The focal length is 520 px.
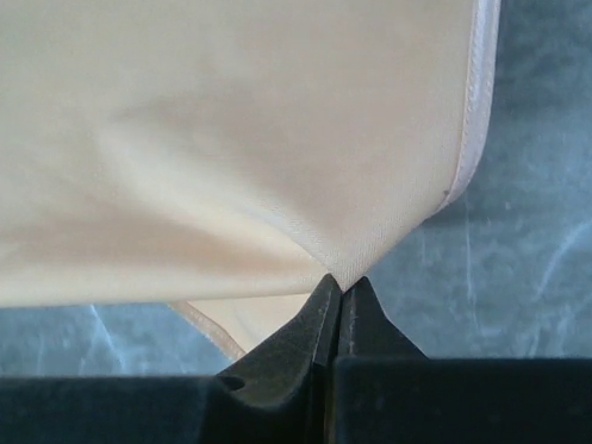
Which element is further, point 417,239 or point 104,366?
point 104,366

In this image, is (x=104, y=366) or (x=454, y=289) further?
(x=104, y=366)

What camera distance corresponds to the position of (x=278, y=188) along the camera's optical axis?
241 millimetres

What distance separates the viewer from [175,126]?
0.817ft

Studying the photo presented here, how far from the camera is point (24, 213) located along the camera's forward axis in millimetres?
280

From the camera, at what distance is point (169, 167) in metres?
0.253

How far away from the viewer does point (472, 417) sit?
3.0 cm

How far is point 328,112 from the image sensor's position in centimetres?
23.3

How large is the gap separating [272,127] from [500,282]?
0.139 meters

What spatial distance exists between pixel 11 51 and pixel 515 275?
10.36 inches

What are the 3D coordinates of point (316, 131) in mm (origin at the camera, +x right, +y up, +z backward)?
(10, 41, -236)

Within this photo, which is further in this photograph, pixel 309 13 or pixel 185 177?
pixel 185 177

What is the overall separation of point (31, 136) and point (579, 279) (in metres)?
0.280

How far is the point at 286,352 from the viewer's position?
3.47 inches

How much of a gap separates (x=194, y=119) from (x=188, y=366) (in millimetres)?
143

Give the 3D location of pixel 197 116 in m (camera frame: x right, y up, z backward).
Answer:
(-0.044, 0.049, -0.246)

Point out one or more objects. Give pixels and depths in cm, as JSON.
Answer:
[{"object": "napkin", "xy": [210, 114], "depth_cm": 24.5}]

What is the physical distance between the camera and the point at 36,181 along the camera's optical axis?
0.273 meters
